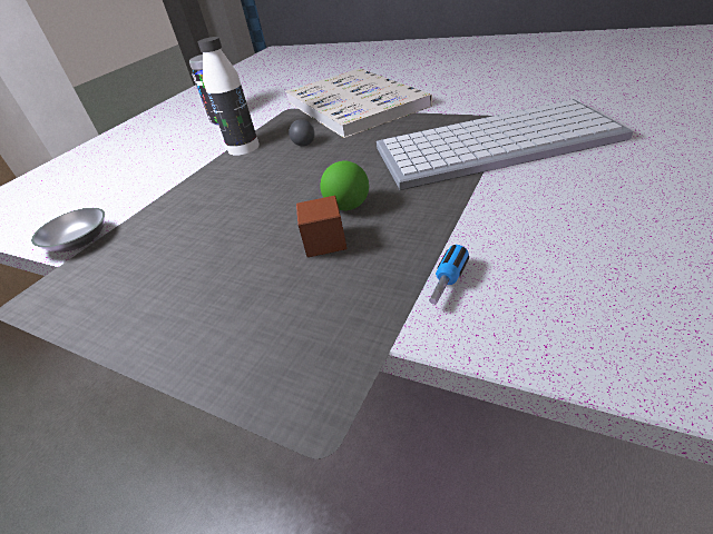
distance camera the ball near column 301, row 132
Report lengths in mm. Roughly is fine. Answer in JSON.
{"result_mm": 649}
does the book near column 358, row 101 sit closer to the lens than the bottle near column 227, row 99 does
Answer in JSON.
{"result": false}
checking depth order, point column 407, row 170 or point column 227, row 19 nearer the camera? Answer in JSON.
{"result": "point column 407, row 170"}
